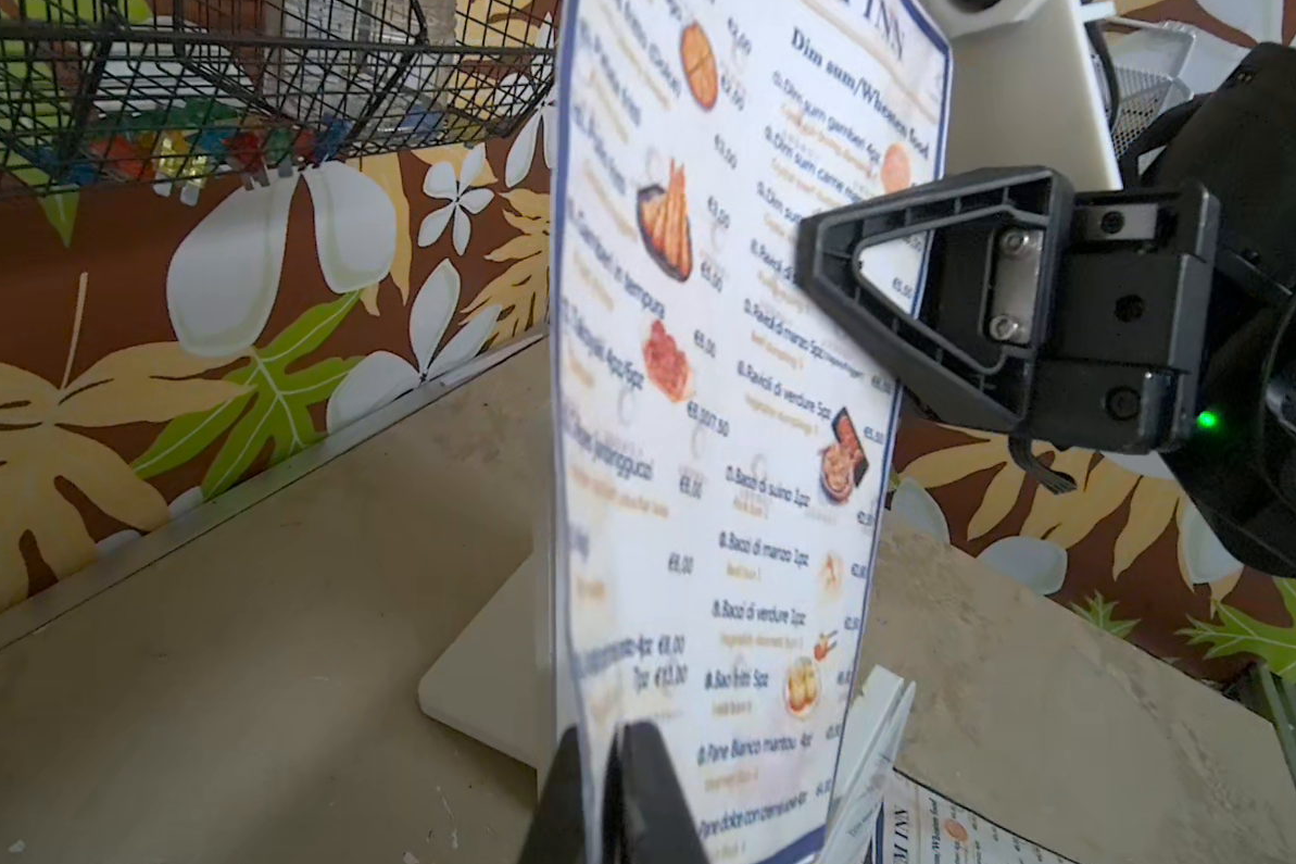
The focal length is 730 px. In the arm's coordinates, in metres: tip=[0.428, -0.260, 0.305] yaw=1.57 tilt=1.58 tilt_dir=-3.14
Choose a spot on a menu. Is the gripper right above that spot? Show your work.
Menu: pixel (753, 48)
Spot straight below the gripper: (615, 764)
Gap right in the image ≈ 0.010 m
Gap up in the image ≈ 0.094 m
Image right, in the arm's axes = (cos(yaw), sin(yaw)) = (cos(1.57), sin(1.57)) = (0.001, 1.000)
Image up, in the arm's axes = (-sin(yaw), cos(yaw)) = (-1.000, 0.001)
Move = gap right · image right + gap up · image up = 0.010 · (0.001, 1.000) + 0.094 · (-1.000, 0.001) = (-0.094, 0.010) m
Goal = tip + move = (0.428, -0.260) + (-0.094, 0.010) = (0.334, -0.250) m
Distance to move = √((-0.094)² + 0.010²) = 0.095 m
Lined up (within 0.02 m)? 0.095 ≥ 0.02, so no
